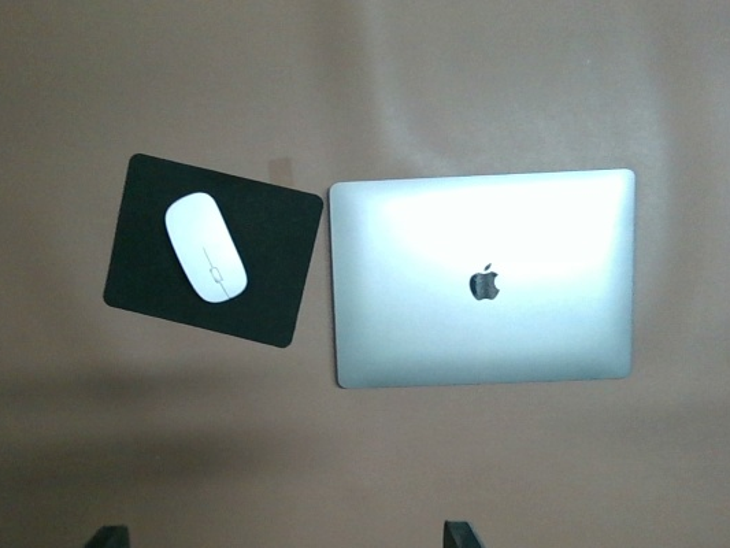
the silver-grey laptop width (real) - 21.0 centimeters
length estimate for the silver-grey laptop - 30.4 centimeters
